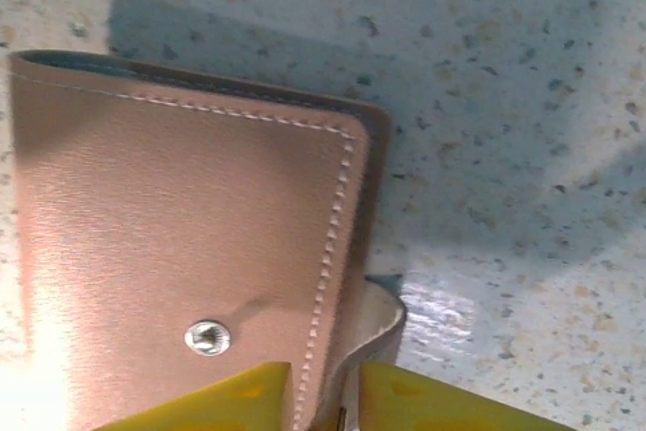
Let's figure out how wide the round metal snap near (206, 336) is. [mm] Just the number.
10
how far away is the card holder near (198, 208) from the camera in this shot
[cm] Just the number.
10.2
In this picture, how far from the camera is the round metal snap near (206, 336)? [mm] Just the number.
113
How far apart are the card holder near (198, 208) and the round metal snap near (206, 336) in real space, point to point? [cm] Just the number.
3.0
